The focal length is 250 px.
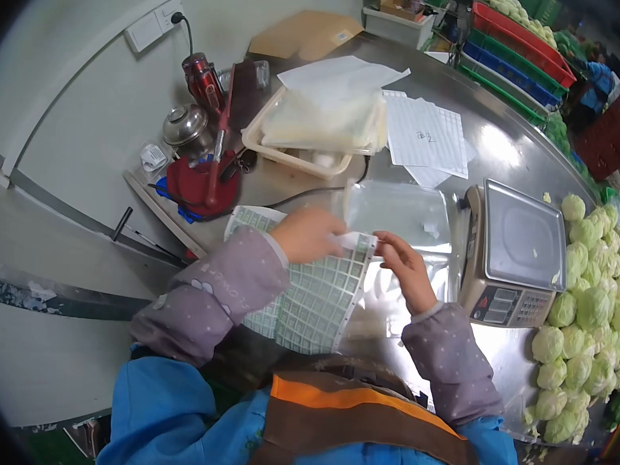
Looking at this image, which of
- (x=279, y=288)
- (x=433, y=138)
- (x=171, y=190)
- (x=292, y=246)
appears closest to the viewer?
(x=279, y=288)

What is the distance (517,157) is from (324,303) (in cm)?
84.8

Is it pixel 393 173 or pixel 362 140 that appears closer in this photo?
pixel 362 140

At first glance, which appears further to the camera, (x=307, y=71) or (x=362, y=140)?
(x=307, y=71)

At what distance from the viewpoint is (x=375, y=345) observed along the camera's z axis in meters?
0.47

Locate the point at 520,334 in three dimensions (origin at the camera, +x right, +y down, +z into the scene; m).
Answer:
(0.576, 0.289, 0.450)

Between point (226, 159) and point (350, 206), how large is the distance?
1.108ft

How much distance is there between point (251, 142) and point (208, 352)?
0.47 m

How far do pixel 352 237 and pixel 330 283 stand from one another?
0.334ft

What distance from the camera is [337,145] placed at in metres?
0.51

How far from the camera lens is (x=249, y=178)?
0.63 m

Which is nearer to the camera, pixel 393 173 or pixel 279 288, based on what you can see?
pixel 279 288

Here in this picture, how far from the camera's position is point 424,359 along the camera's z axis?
28.3 cm

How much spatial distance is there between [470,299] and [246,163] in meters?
0.64

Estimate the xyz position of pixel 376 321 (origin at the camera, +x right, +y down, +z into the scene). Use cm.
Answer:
(13.9, 19.0, 48.3)

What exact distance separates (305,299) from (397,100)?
683 mm

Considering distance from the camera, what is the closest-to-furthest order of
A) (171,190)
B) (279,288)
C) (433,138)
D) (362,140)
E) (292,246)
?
(279,288) → (292,246) → (362,140) → (171,190) → (433,138)

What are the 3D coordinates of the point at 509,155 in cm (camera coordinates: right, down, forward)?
(69.6, -27.2, 62.0)

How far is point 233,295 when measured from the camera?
0.25m

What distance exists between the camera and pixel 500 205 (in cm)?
44.2

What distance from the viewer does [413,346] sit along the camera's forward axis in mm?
299

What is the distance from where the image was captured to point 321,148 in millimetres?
523

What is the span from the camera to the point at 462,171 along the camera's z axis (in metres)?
0.60
